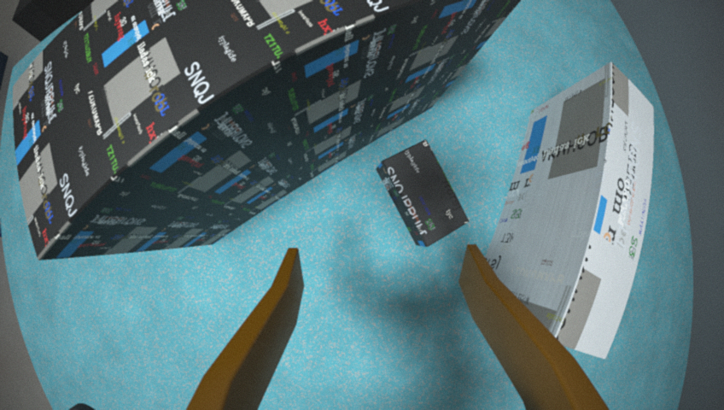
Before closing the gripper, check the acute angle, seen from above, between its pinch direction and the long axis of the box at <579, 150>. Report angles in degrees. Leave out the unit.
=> 64
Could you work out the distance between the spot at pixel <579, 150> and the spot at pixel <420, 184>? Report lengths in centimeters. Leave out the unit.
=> 13
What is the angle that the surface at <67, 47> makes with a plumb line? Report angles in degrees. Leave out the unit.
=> 90
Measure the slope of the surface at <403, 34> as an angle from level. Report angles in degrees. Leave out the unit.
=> 90
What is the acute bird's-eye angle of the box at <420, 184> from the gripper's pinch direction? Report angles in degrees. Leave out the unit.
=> 63
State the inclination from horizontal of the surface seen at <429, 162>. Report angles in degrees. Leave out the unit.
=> 0
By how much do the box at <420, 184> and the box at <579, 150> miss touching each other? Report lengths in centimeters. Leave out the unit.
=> 4
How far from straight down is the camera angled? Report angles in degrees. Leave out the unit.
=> 8
